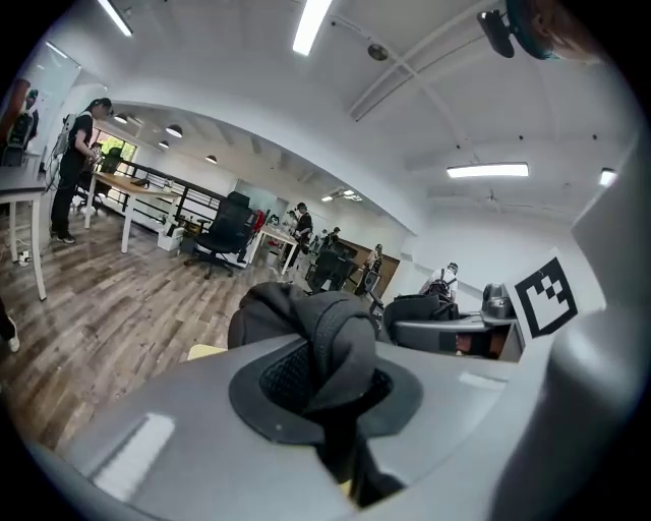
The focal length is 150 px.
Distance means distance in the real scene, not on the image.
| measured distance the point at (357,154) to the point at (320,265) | 7 feet. |
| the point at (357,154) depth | 9 feet. |
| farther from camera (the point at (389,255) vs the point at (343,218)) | The point at (343,218). |
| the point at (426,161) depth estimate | 8 feet. |
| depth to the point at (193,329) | 3 feet. |
